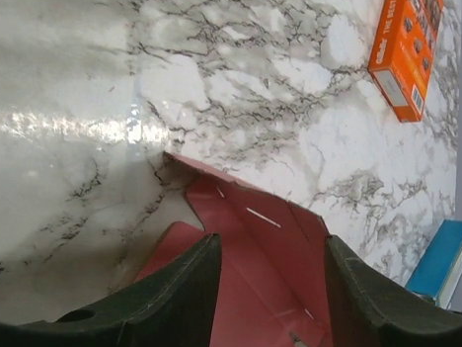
Measured at the fingertips, my distance to the pink sheet near (272, 298) is 5.3 inches.
Centering the tool tip on the orange box near (402, 55) calls for a sideways translation of 4.7 inches to the right.
Only counting the approach direction, the orange box near (402, 55) is forward of the fingertip plane by 10.7 inches.
